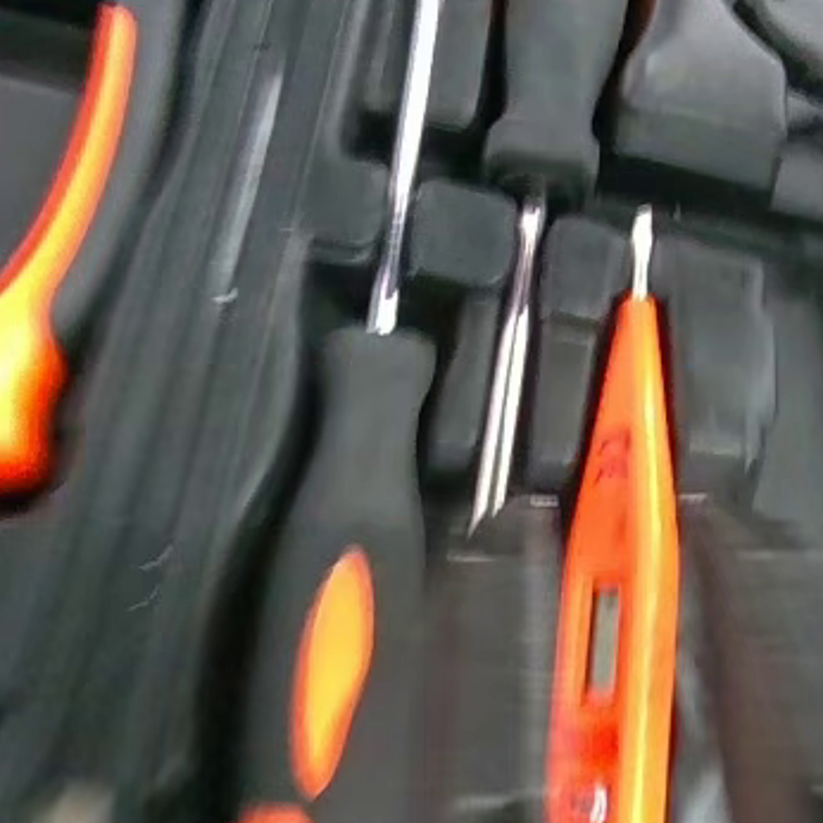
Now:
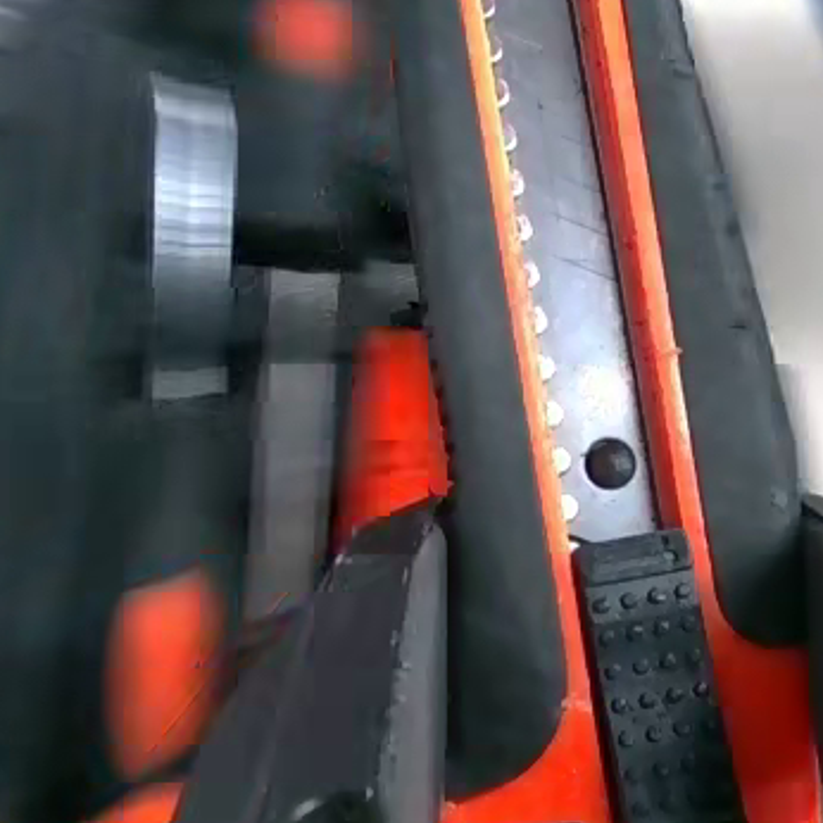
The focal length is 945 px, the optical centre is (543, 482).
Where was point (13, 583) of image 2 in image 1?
[142, 528]
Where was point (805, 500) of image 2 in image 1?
on the gripper
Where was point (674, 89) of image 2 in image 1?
moved
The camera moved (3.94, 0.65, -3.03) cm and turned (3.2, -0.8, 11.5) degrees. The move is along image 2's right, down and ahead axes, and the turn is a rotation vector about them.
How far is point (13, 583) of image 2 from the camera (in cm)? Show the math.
In image 1: (142, 528)
Lens distortion: small
Without the rotation = (142, 528) rotated by (-3.2, 0.8, -11.5) degrees = (177, 658)
Disparity in x = 177 - 13 = 164 px
Pixels from centre = 177 - 543 = -366 px
Depth = (focal length * move right - pixels from centre * move ahead) / disparity = (945 * 3.94 - (-366) * (-3.03)) / 164 = (3723.3 - 1108.98) / 164 = 2614.32 / 164 = 15.9 cm
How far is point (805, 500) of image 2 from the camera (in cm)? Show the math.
In image 1: it moves with the camera, so can't triangulate
Depth ≈ 9.7 cm
